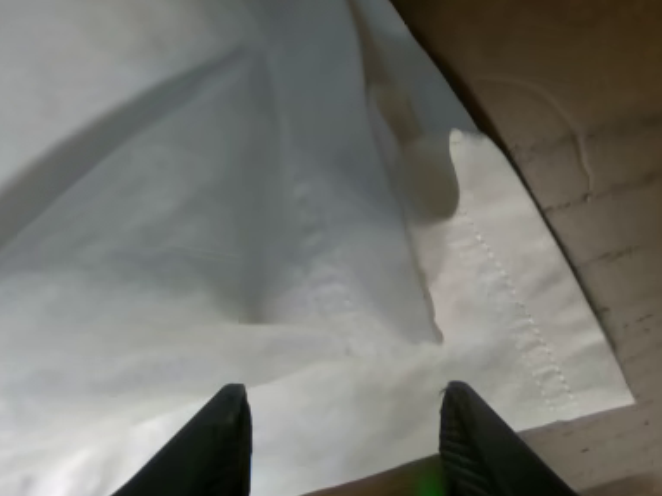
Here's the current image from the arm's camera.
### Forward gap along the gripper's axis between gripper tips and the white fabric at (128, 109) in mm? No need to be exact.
46

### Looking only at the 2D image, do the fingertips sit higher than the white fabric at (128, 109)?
no

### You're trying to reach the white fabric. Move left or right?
left

